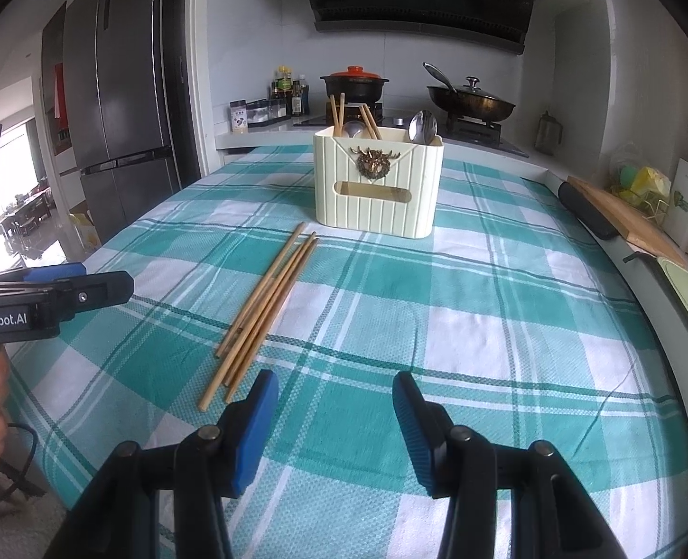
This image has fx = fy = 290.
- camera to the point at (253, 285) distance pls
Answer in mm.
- 291 millimeters.
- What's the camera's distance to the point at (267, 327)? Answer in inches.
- 9.5 inches.
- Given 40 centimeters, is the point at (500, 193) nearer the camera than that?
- No.
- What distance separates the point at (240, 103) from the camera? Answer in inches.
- 31.8 inches.
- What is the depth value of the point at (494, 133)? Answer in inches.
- 32.0 inches.
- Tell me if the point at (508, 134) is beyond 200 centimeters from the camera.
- No.
